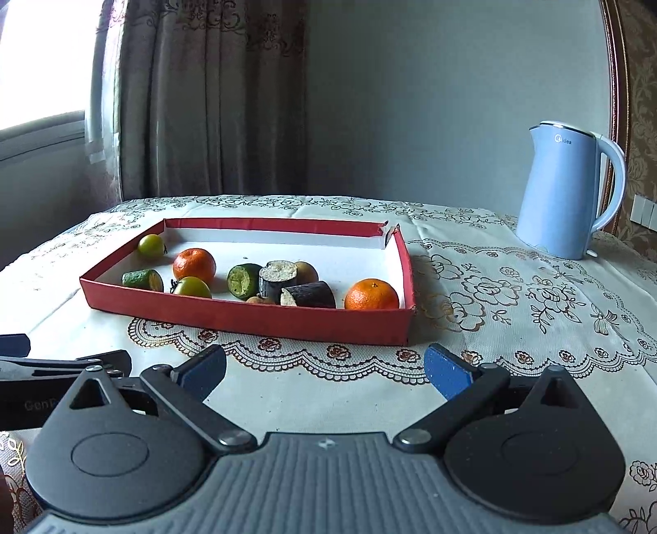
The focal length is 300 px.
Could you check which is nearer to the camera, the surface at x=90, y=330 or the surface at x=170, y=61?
the surface at x=90, y=330
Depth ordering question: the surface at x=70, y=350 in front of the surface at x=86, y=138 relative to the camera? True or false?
true
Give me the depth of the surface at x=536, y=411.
~55 millimetres
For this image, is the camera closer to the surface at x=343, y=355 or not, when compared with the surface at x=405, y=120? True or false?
true
